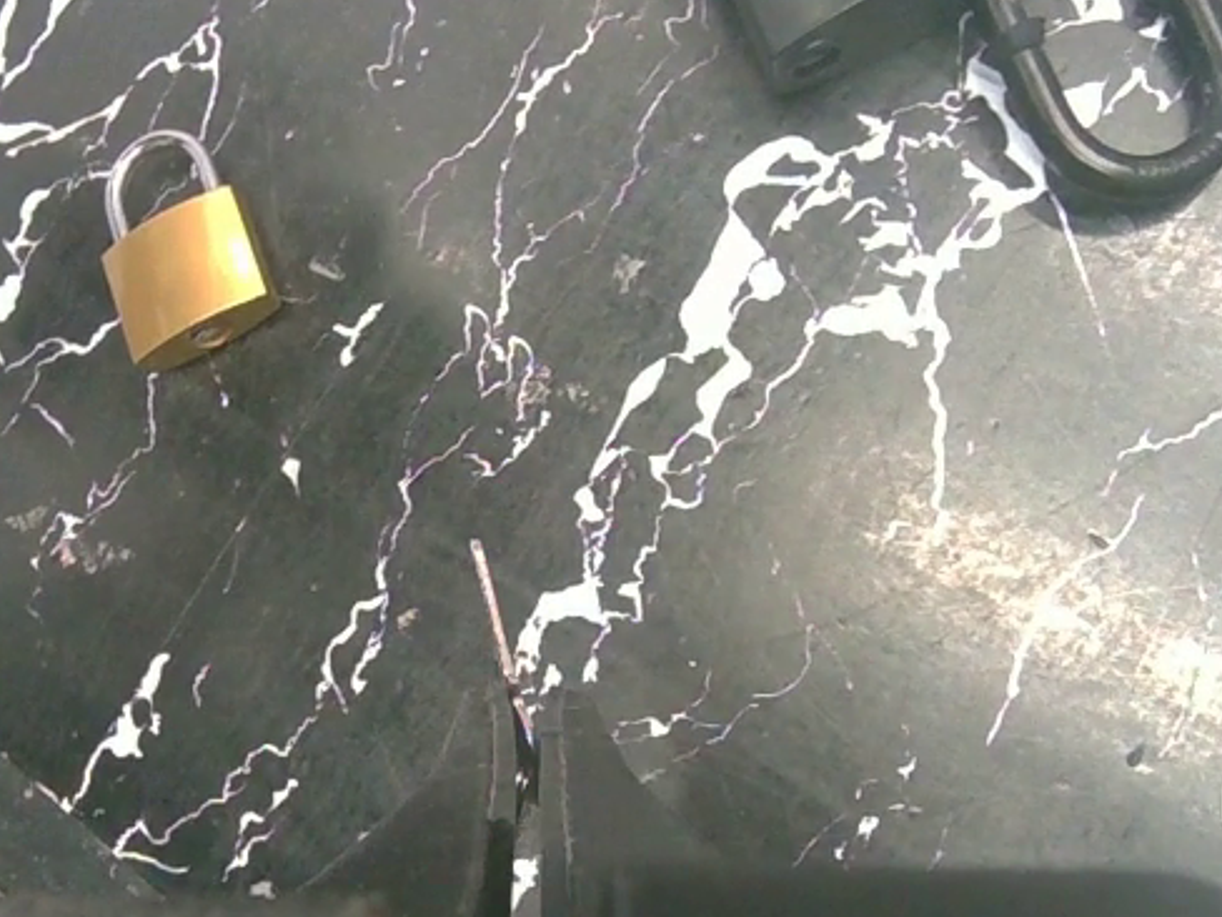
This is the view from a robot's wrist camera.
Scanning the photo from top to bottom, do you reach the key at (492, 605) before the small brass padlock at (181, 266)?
no

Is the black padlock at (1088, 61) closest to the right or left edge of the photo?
right

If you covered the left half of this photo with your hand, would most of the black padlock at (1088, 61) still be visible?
yes

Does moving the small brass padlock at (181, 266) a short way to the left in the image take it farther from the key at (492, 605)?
yes

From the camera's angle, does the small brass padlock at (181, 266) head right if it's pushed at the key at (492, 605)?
yes

